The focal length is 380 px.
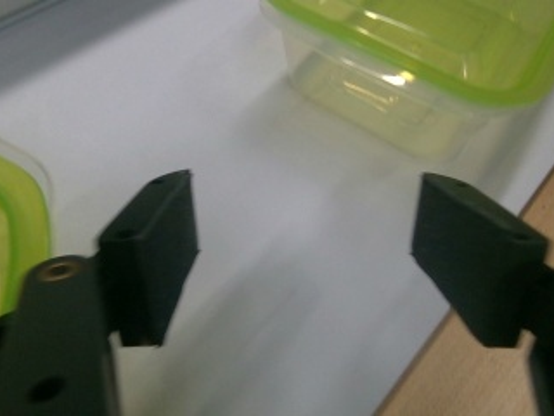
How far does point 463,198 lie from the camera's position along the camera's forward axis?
0.087 meters

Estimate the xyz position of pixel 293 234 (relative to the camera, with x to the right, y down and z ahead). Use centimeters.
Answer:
(0.6, 1.1, 14.7)

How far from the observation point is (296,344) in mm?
128

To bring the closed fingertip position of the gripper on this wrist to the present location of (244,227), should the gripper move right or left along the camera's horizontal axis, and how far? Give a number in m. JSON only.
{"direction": "left", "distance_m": 0.024}

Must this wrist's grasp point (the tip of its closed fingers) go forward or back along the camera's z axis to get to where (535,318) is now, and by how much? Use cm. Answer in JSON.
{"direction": "back", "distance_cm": 3.8}

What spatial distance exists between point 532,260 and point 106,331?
0.079 metres

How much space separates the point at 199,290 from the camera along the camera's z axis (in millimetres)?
135

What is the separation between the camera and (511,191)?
16.0 cm

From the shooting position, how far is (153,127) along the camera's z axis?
6.72 inches

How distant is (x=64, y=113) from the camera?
173 mm

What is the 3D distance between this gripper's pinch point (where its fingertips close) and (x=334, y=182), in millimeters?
52

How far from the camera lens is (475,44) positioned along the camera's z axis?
206 millimetres

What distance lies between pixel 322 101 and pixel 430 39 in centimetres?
8.0

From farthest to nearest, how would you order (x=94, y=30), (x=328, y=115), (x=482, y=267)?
(x=94, y=30), (x=328, y=115), (x=482, y=267)

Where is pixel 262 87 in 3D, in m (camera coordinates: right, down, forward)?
(-0.007, -0.059, 0.185)

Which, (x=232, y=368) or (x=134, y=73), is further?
(x=134, y=73)

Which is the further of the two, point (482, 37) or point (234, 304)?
point (482, 37)

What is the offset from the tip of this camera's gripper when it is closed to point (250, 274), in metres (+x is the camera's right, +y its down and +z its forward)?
(-0.021, 0.023, 0.027)

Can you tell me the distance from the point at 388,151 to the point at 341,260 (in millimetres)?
58

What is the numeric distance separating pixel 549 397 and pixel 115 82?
197 mm

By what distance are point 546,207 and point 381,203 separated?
0.289 feet

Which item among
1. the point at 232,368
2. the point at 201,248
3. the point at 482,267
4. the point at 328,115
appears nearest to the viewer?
the point at 482,267

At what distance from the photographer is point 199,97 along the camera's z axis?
180 mm

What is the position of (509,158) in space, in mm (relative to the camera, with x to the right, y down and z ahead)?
(106, -22, 169)

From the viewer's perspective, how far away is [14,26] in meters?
0.198

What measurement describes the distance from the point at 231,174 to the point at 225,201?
14 millimetres

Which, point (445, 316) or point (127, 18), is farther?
point (127, 18)
